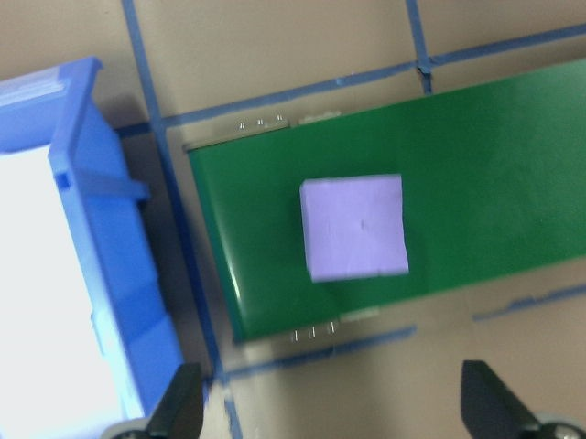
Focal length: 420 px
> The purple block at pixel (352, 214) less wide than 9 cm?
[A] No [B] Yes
B
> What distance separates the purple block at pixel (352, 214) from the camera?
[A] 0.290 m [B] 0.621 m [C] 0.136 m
A
